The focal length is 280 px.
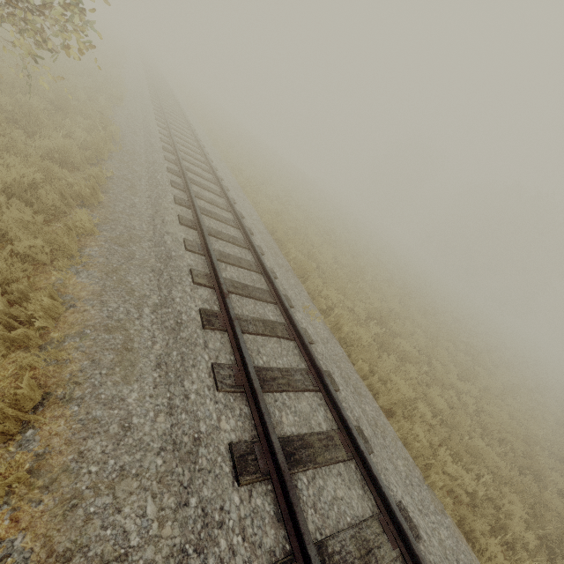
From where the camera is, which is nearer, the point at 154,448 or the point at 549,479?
the point at 154,448

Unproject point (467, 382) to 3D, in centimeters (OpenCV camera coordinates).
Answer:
(700, 377, 1064)

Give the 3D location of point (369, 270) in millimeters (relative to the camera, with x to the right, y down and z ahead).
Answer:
(5155, -699, 16578)

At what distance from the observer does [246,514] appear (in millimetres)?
2754

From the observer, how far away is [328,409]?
4.64 metres

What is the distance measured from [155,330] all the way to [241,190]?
406 inches

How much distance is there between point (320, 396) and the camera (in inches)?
188

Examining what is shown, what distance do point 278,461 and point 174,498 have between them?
1089mm

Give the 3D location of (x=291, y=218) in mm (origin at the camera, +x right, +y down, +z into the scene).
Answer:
(501, -3409, 15258)

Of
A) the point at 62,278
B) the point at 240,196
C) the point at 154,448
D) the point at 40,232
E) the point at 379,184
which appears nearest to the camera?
the point at 154,448

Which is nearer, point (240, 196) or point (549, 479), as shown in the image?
point (549, 479)

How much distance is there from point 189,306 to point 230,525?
291 centimetres

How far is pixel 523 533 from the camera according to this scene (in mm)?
5879

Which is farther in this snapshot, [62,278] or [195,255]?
[195,255]

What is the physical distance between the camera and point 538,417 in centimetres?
1249

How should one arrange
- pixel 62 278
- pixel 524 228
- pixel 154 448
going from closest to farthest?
1. pixel 154 448
2. pixel 62 278
3. pixel 524 228

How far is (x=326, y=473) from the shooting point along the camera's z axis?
366 centimetres

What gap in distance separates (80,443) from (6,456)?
57 centimetres

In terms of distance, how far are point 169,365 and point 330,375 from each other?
2.95 m

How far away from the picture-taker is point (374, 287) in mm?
13578

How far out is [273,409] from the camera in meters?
3.96

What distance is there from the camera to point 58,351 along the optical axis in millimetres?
3244

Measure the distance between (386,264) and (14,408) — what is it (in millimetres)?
22463
